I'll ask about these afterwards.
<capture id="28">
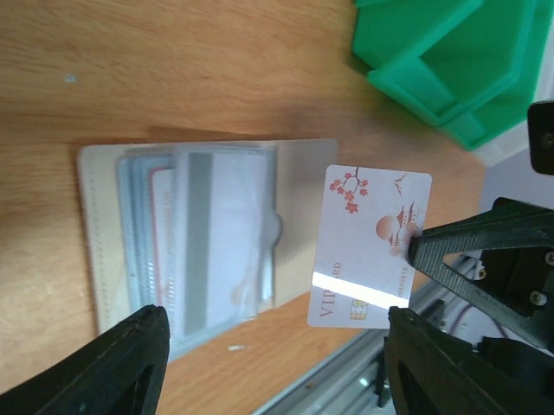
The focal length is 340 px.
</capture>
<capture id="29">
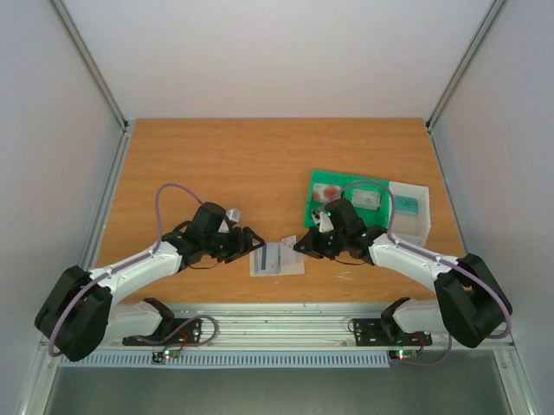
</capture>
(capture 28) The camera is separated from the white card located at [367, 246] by 16.9 cm.
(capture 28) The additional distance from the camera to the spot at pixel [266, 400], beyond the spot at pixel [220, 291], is 6.9 cm.
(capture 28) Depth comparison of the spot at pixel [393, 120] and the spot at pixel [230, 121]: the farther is the spot at pixel [393, 120].
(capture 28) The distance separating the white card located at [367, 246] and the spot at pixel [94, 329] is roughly 12.8 cm.
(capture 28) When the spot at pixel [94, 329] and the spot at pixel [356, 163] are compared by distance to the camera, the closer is the spot at pixel [94, 329].
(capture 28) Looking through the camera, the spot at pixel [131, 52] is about 12.9 cm away.
